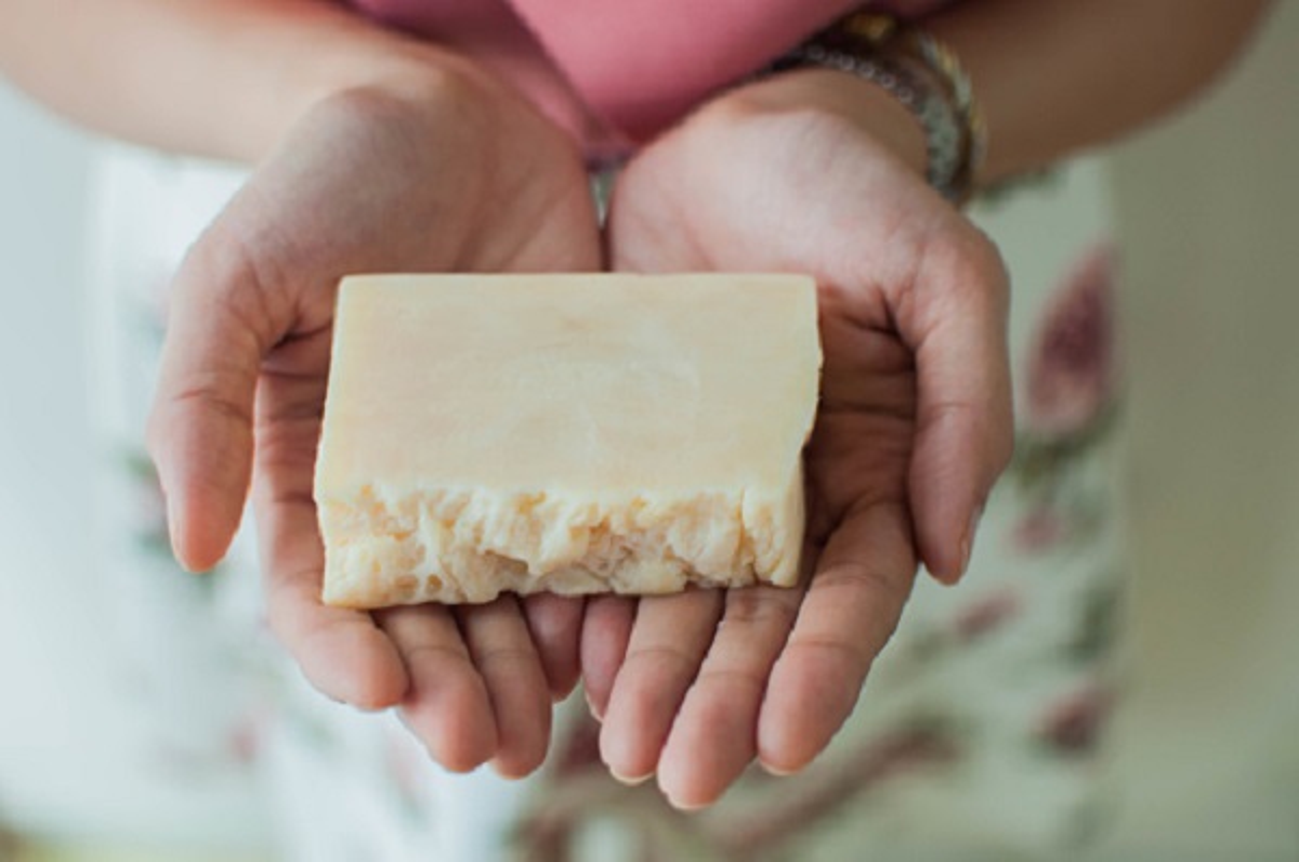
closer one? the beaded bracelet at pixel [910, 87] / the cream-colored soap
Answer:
cream-colored soap
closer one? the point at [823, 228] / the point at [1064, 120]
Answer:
point at [823, 228]
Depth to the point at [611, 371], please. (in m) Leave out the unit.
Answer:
0.510
